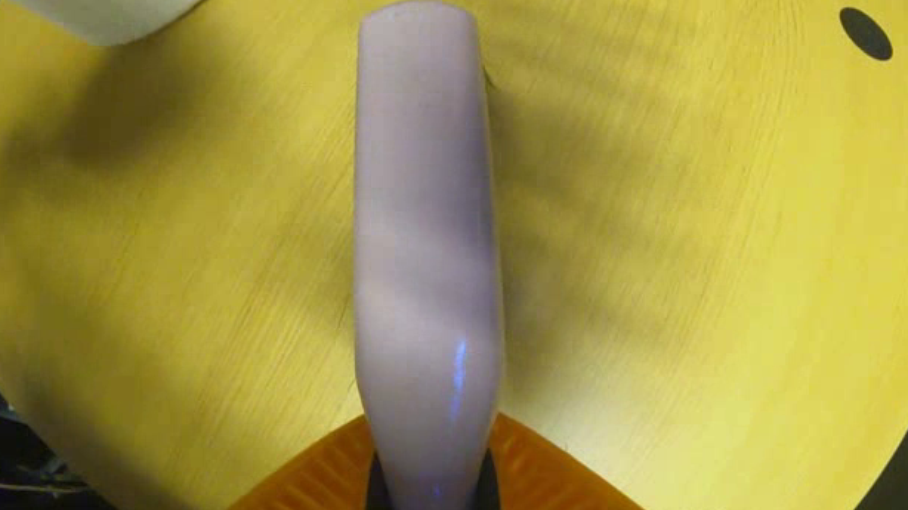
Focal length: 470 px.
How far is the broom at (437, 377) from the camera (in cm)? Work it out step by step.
True size ≈ 3.2 cm
Edges: (357, 378), (500, 377)
Apparent size = √((500 - 357)² + (378 - 377)²) = 143 px
Depth = focal length · true size / apparent size = 470 · 3.2 / 143 = 10.5 cm
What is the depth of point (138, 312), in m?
0.200
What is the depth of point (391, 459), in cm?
10.0
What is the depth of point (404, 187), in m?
0.105
